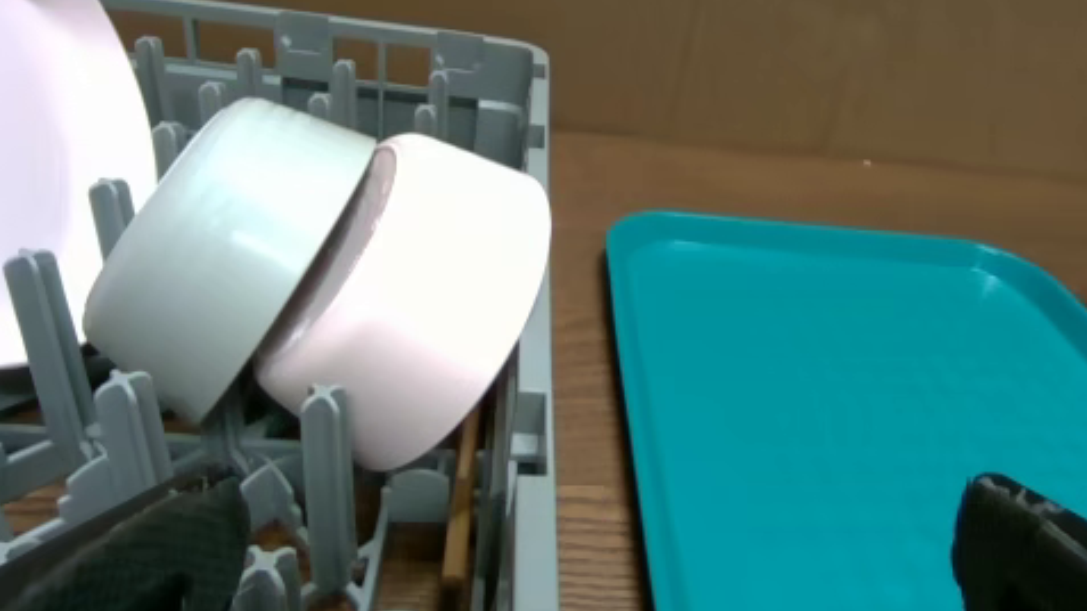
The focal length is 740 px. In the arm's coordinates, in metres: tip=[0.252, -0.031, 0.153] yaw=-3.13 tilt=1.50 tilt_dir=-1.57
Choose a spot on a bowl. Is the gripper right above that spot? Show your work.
Bowl: pixel (226, 274)
Spot straight below the gripper: below the image
Error right in the image ≈ -0.100 m
Error up in the image ≈ 0.111 m
Image right, in the arm's axes = (cos(yaw), sin(yaw)) = (cos(-3.13), sin(-3.13)) = (-1.000, -0.012)
Image up, in the arm's axes = (-sin(yaw), cos(yaw)) = (0.012, -1.000)
Move = error right × image right + error up × image up = -0.100 × (-1.000, -0.012) + 0.111 × (0.012, -1.000) = (0.101, -0.110) m
Target = tip + move = (0.252, -0.031) + (0.101, -0.110) = (0.353, -0.141) m
Distance to move = √(0.101² + (-0.110)²) = 0.149 m
Lined up (within 0.02 m)? 0.149 ≥ 0.02, so no
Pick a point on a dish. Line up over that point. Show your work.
Dish: pixel (431, 295)
Spot straight below the gripper: below the image
Error right in the image ≈ -0.042 m
Error up in the image ≈ 0.114 m
Image right, in the arm's axes = (cos(yaw), sin(yaw)) = (cos(-3.13), sin(-3.13)) = (-1.000, -0.012)
Image up, in the arm's axes = (-sin(yaw), cos(yaw)) = (0.012, -1.000)
Move = error right × image right + error up × image up = -0.042 × (-1.000, -0.012) + 0.114 × (0.012, -1.000) = (0.043, -0.113) m
Target = tip + move = (0.252, -0.031) + (0.043, -0.113) = (0.295, -0.144) m
Distance to move = √(0.043² + (-0.113)²) = 0.121 m
Lined up to begin with (within 0.02 m)? 0.121 ≥ 0.02, so no
